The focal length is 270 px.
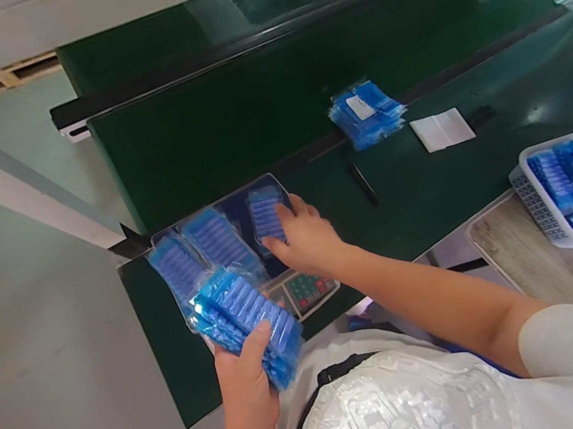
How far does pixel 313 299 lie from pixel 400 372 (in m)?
0.257

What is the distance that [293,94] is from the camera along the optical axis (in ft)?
2.894

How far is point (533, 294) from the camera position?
0.607 metres

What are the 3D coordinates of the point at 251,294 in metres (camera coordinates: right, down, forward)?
(-0.044, 0.101, 0.340)

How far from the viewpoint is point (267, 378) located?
0.947 feet

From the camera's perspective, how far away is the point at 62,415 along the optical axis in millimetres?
1205

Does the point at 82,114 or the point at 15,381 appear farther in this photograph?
the point at 15,381

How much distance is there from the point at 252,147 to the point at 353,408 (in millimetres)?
837

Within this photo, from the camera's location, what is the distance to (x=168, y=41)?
2.870 feet

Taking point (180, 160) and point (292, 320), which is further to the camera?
point (180, 160)

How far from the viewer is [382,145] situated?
727 millimetres

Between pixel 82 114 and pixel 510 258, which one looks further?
pixel 82 114

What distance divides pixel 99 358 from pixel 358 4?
6.568 feet

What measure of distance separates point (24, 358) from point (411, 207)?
68.44 inches

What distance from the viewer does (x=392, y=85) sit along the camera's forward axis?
1.189 m

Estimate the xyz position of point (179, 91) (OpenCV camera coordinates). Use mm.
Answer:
(-355, -409, 899)

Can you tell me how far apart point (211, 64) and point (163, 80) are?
17.1cm

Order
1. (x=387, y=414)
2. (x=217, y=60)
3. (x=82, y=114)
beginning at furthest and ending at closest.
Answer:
(x=217, y=60) → (x=82, y=114) → (x=387, y=414)

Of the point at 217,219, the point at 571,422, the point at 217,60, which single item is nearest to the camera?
the point at 571,422

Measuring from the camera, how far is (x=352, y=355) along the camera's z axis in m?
0.348

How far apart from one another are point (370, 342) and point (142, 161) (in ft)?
2.737

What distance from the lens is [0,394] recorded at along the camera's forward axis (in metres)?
1.158

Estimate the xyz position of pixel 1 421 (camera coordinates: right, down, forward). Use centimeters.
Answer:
(-116.8, 85.0, 110.7)
